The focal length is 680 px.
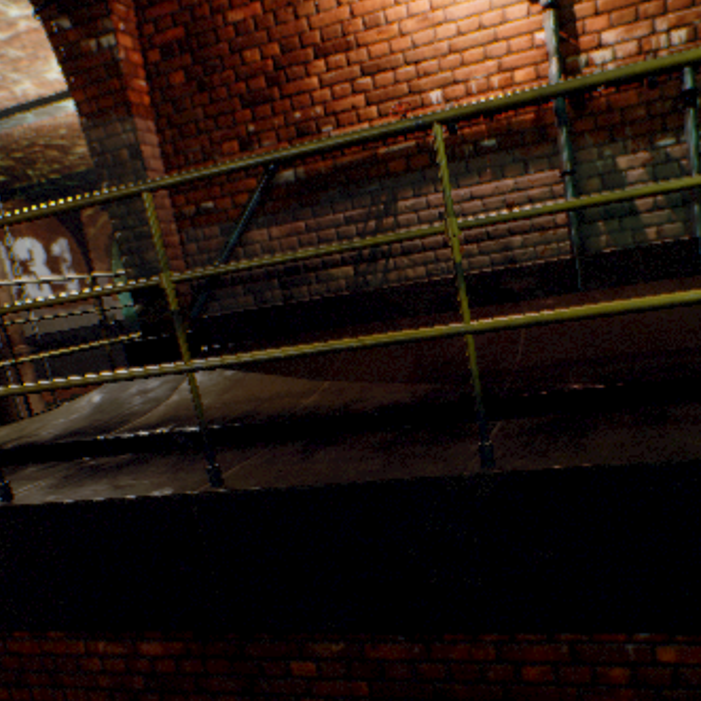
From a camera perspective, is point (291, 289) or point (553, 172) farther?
point (291, 289)

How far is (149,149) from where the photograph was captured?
542 cm

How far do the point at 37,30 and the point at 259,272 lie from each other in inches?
277

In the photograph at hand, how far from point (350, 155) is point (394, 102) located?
467 mm

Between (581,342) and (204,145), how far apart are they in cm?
319

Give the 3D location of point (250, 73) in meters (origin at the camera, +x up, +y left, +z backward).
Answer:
(1.93, 0.66, -5.15)

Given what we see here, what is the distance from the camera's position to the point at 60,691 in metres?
3.73

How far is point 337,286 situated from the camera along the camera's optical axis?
5.15 meters

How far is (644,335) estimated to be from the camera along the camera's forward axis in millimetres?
3725

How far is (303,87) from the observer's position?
5010 mm

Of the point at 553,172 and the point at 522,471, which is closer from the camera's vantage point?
the point at 522,471

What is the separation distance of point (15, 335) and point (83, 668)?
14623 mm

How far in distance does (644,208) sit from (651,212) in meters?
0.05

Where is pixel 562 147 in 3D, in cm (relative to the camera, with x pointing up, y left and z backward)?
(127, -136, -430)

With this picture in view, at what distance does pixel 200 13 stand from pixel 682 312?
154 inches

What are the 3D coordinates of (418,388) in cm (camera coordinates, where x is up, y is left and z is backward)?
(-23, -41, -387)

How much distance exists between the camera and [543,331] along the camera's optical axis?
4128mm

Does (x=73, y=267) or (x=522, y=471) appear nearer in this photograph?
(x=522, y=471)

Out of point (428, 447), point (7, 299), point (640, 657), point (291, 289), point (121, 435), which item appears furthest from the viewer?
point (7, 299)

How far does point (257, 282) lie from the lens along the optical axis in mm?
5407

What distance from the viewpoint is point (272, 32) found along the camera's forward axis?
5.04 meters

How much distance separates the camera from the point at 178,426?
13.8ft

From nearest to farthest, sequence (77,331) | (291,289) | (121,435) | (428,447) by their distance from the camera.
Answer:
(428,447), (121,435), (291,289), (77,331)
